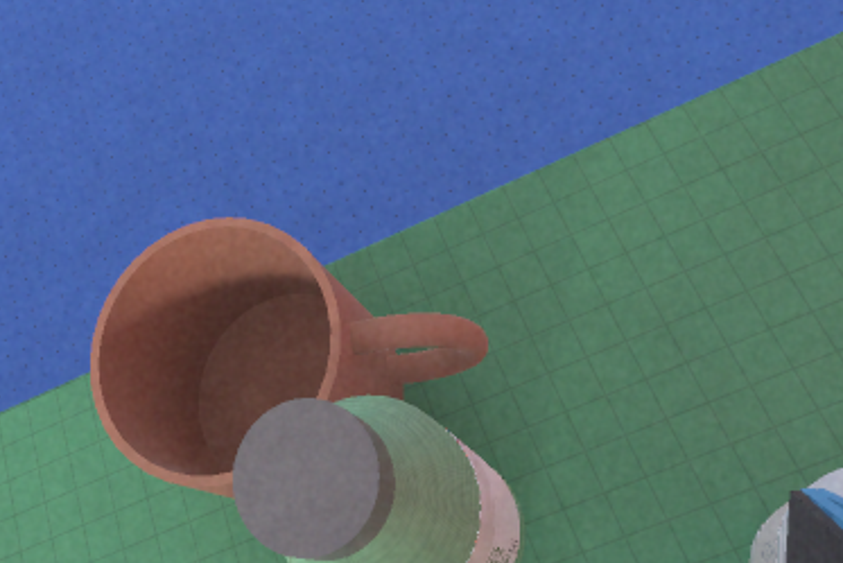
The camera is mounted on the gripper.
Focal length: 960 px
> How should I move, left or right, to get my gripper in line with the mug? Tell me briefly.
Should be left.
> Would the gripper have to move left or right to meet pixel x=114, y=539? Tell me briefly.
left
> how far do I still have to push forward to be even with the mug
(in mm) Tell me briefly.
Around 241 millimetres forward.
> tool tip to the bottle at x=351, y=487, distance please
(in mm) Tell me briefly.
It measures 65 millimetres.
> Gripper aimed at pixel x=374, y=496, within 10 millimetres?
no
